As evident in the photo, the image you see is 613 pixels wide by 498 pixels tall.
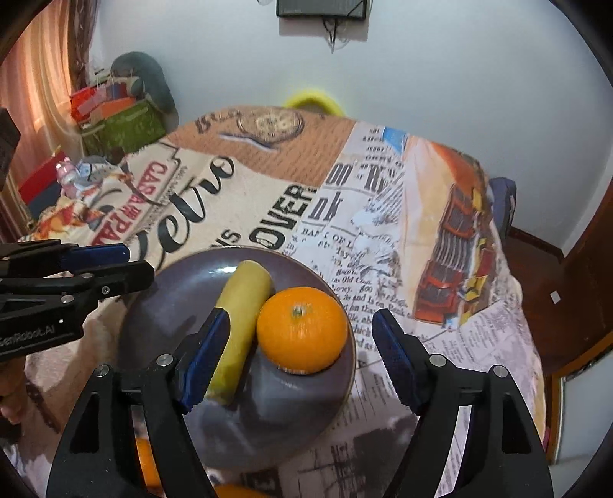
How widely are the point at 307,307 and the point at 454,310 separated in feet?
0.527

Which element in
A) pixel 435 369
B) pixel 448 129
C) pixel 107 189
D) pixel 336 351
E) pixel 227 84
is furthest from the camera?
pixel 227 84

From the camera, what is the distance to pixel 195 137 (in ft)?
1.253

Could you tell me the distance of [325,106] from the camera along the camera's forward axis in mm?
990

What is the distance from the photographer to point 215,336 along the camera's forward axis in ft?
0.300

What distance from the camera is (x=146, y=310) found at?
0.578ft

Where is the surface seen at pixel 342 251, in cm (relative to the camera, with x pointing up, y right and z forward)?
(0.2, 4.6, 25.5)

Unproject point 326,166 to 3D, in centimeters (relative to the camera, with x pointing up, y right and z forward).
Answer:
(13.7, 4.3, 35.6)

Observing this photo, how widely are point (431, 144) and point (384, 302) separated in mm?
345

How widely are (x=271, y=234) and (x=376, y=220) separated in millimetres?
128

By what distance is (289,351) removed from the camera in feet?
0.474

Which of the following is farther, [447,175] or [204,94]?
[204,94]

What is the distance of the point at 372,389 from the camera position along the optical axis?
15.7cm

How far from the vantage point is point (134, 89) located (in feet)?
2.890

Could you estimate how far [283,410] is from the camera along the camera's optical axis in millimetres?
144

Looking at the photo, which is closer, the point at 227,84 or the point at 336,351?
the point at 336,351

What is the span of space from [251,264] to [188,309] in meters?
0.072

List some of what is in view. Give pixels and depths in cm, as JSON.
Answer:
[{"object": "dark purple plate", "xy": [184, 291], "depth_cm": 20.0}, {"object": "orange", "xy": [302, 329], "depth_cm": 14.7}]
